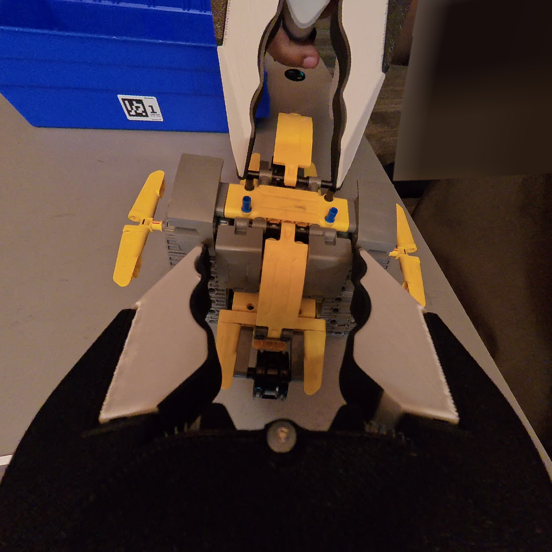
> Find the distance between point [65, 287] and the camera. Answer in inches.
9.6 inches
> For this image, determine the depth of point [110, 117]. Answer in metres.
0.316 metres
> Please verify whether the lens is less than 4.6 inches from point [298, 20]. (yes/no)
no
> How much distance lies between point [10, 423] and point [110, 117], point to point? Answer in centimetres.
31.9 centimetres
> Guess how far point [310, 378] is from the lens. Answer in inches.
6.2 inches
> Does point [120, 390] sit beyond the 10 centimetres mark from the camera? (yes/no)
no
